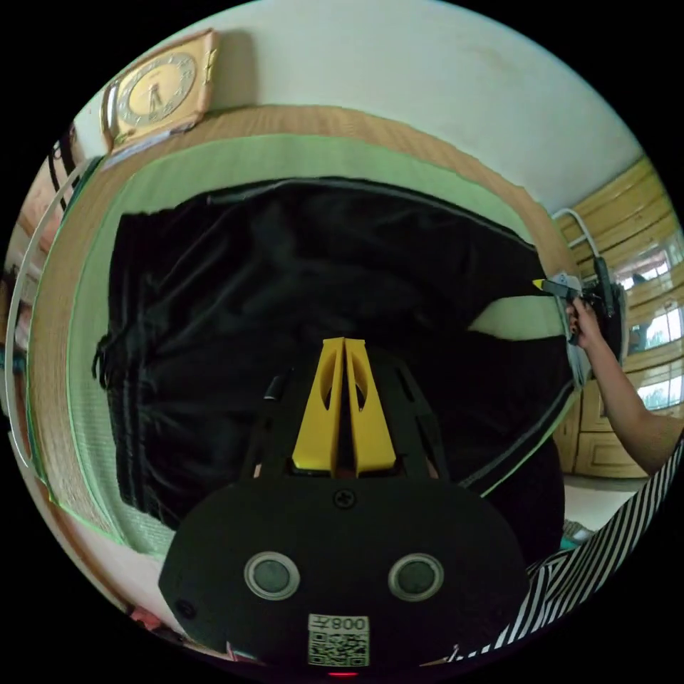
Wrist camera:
Q1. How far does the camera sit from pixel <507, 326>, in m?
A1. 0.264 m

Q2. How far does the camera sit from pixel <460, 392>, in m?
A2. 0.202 m

Q3. How far does the camera sit from pixel <325, 211>, in m?
A3. 0.204 m

Q4. How far does the camera sit from pixel <299, 454>, in m?
A4. 0.062 m

Q5. How far does the camera sit from pixel <236, 271>, in m?
A5. 0.159 m

Q6. How far does the camera sit from pixel <491, 313>, in m?
A6. 0.254 m

